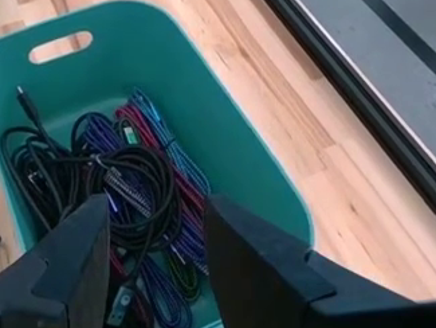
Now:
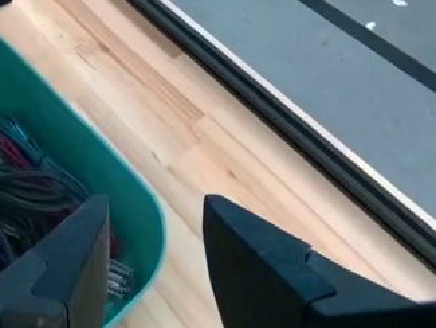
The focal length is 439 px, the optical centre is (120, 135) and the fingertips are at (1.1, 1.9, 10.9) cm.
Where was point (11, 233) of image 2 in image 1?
[133, 201]
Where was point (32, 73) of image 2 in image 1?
[195, 58]
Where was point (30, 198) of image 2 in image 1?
[154, 177]
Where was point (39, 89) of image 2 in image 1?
[195, 75]
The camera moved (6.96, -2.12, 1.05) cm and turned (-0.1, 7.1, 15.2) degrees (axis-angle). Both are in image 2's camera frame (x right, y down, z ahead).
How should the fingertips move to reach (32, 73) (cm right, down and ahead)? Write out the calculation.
Match in image 1: (195, 58)
Lens distortion: small
With the camera's turn undone = (195, 58) rotated by (0.1, -7.1, -15.2) degrees = (118, 48)
Disparity in x = 118 - 32 = 86 px
Pixels from centre = 118 - 120 = -2 px
Depth = (focal length × move right - pixels from centre × move ahead) / disparity = (439 × 6.96 - (-2) × 1.05) / 86 = (3055.44 - (-2.1)) / 86 = 3057.54 / 86 = 35.6 cm
Right of the camera = (x - centre x) × depth / focal length = (32 - 120) × 35.6 / 439 = -7.1 cm
Down from the camera = (y - centre y) × depth / focal length = (73 - 135) × 35.6 / 439 = -5.0 cm
Offset = (right, down, depth) - fingertips = (-7.1, -5.0, 35.6) - (1.1, 1.9, 10.9) = (-8.2, -6.9, 24.7) cm
Is that point where the fingertips would close? no
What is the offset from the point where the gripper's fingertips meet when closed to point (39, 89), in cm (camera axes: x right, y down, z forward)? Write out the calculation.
Match in image 1: (195, 75)
Lens distortion: small
With the camera's turn undone = (195, 75) rotated by (0.1, -7.1, -15.2) degrees = (122, 65)
Disparity in x = 122 - 39 = 83 px
Pixels from centre = 122 - 120 = 2 px
Depth = (focal length × move right - pixels from centre × move ahead) / disparity = (439 × 6.96 - 2 × 1.05) / 83 = (3055.44 - 2.1) / 83 = 3053.34 / 83 = 36.8 cm
Right of the camera = (x - centre x) × depth / focal length = (39 - 120) × 36.8 / 439 = -6.8 cm
Down from the camera = (y - centre y) × depth / focal length = (89 - 135) × 36.8 / 439 = -3.9 cm
Offset = (right, down, depth) - fingertips = (-6.8, -3.9, 36.8) - (1.1, 1.9, 10.9) = (-7.9, -5.8, 25.9) cm
Is that point where the fingertips would close? no
